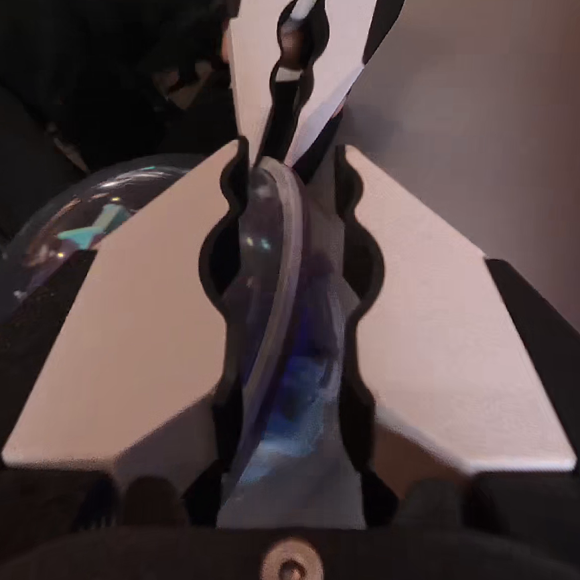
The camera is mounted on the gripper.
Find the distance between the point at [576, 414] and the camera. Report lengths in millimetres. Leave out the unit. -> 72
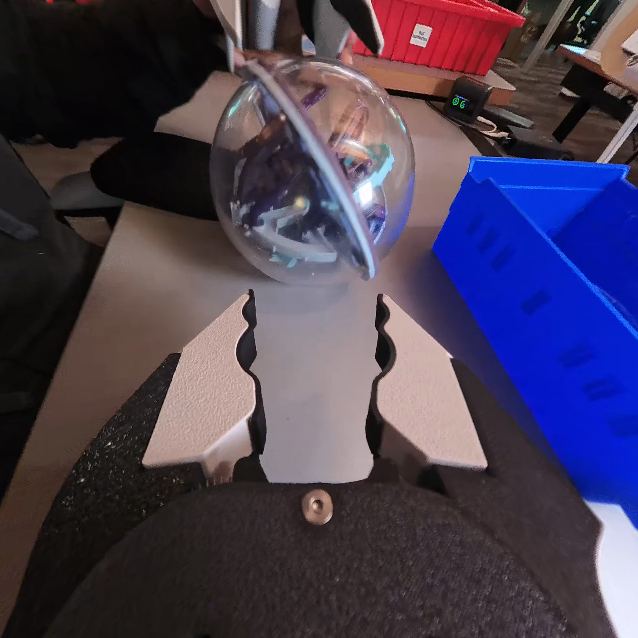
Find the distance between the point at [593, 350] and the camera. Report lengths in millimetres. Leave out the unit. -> 173
